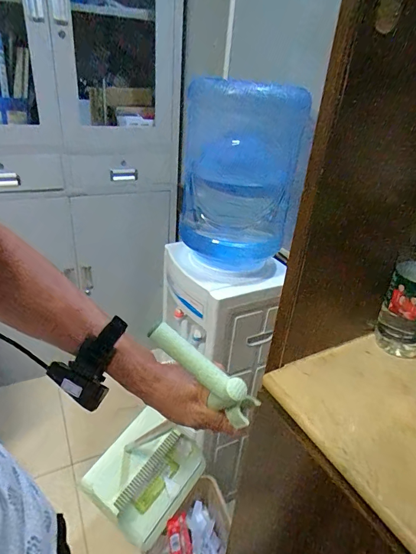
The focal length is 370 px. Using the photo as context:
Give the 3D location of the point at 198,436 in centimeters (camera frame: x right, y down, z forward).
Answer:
(-2.7, 43.9, 101.3)

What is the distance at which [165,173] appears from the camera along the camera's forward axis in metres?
1.447

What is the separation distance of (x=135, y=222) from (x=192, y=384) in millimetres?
1165

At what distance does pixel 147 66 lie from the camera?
131.3 cm

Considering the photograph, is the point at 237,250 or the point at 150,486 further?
the point at 150,486

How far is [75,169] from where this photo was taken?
1356mm

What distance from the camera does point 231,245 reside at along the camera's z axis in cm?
79.1

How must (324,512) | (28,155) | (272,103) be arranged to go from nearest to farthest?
(272,103) → (324,512) → (28,155)

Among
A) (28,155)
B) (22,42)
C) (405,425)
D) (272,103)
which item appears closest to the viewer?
(405,425)

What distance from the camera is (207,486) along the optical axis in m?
1.040

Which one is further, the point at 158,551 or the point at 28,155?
the point at 28,155

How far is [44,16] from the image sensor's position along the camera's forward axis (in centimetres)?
109.2

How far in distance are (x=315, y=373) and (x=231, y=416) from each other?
5.35 inches

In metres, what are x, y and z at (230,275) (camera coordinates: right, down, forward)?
(0.051, -0.003, 0.850)

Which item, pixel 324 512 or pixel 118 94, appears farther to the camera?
pixel 118 94

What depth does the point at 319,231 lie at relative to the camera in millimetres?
521

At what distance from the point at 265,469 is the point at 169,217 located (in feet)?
3.235

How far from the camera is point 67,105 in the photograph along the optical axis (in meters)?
1.194

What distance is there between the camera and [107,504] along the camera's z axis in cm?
84.5

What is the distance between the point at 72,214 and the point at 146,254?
0.330 m

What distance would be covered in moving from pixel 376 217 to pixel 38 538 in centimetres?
49.1

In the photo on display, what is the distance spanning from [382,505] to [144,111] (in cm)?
139.2

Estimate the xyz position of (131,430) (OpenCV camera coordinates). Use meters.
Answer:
(-0.196, 0.393, 0.942)
